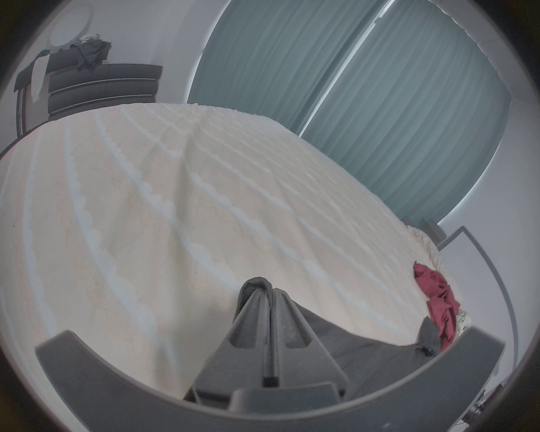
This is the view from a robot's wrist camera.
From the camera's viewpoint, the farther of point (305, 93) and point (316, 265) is point (305, 93).
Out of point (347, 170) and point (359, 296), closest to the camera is point (359, 296).
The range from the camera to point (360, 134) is 1076 mm.
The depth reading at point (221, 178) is 227 mm.
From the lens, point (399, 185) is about 1120 mm away.
